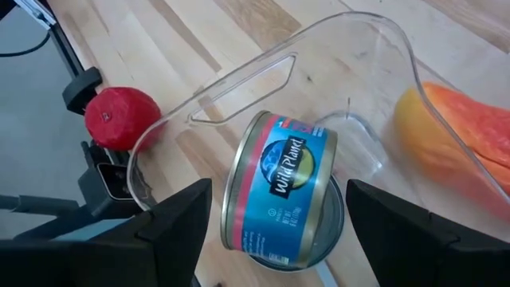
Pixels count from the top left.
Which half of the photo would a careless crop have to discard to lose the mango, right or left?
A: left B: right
B

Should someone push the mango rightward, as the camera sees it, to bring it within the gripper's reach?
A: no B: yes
A

